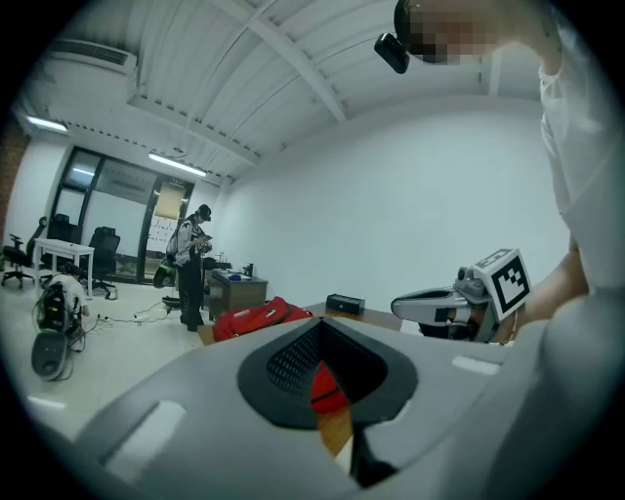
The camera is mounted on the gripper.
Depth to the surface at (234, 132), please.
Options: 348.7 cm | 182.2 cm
182.2 cm
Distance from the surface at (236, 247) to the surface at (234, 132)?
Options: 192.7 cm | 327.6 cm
192.7 cm
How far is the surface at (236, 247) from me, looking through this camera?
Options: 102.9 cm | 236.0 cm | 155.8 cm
236.0 cm
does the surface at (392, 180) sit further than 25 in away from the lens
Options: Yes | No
Yes
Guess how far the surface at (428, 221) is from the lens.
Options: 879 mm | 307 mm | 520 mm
879 mm
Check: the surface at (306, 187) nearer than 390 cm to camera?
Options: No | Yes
Yes
